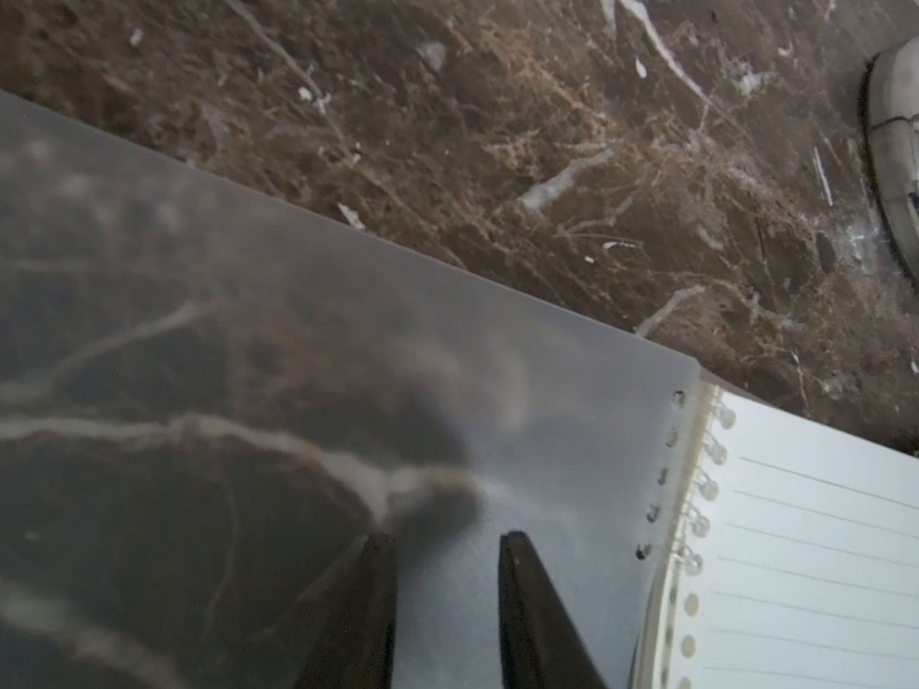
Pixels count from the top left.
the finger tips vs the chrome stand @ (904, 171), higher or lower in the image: lower
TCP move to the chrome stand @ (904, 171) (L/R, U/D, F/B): right 22.5 centimeters / up 3.8 centimeters / forward 16.4 centimeters
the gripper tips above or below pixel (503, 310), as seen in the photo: below
